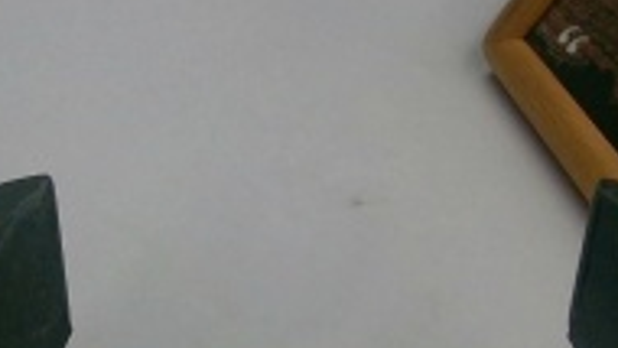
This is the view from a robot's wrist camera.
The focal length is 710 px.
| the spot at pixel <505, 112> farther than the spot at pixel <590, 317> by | 15.5 cm |
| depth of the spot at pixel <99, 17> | 27.7 cm |
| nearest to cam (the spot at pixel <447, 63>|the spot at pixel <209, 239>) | the spot at pixel <209, 239> |
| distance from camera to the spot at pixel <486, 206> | 22.0 cm |
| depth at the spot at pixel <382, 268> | 19.9 cm |
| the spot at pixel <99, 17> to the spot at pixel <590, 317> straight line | 22.8 cm |
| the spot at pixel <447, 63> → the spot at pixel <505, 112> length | 3.3 cm |
